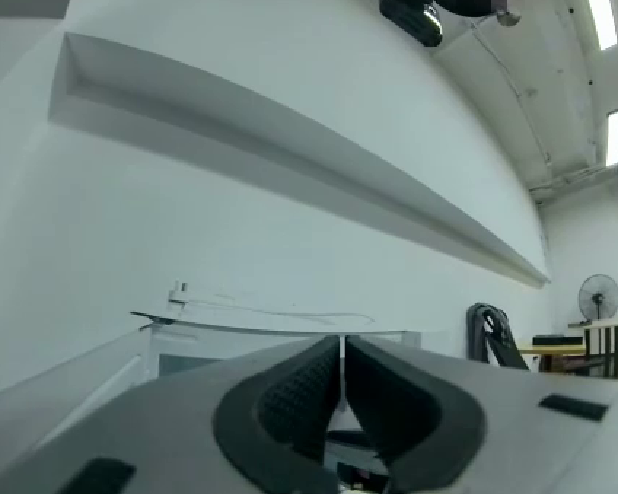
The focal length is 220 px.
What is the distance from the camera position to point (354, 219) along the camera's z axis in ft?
2.300

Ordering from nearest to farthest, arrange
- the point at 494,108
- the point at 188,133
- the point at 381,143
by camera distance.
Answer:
the point at 188,133 → the point at 381,143 → the point at 494,108

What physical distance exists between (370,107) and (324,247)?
456 millimetres

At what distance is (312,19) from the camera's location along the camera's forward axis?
51.6 cm

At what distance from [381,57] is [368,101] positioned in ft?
1.133

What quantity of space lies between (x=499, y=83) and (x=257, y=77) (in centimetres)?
238.9

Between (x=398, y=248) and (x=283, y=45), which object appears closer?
(x=283, y=45)

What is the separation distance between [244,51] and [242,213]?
0.388 meters

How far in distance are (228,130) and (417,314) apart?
0.905 metres

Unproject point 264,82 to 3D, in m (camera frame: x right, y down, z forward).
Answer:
(-0.109, -0.366, 0.415)

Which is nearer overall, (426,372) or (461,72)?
(426,372)

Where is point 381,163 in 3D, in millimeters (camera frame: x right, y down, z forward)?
(224, -260, 631)

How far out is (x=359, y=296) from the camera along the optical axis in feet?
2.191

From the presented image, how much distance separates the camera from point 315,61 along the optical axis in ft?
1.613

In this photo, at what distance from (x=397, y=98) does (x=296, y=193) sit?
541mm

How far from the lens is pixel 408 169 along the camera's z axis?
2.049ft

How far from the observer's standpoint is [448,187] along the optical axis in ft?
2.454

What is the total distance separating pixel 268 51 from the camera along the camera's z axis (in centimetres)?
42.2

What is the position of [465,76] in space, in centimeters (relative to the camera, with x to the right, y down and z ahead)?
(141.3, -155.9, 135.6)

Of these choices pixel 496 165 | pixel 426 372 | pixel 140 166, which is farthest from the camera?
pixel 496 165

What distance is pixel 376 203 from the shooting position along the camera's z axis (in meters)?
0.761

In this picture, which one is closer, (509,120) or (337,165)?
(337,165)

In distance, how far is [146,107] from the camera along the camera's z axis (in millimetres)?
424
